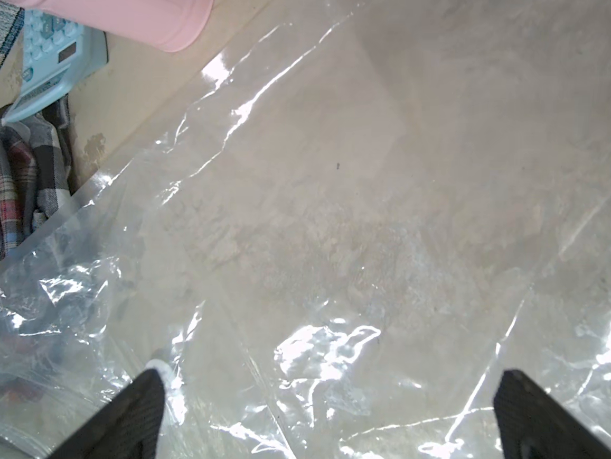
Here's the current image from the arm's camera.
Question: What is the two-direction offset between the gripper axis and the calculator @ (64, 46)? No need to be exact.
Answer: 25 centimetres to the left, 6 centimetres up

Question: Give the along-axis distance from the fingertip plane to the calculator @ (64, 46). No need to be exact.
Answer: 29 centimetres

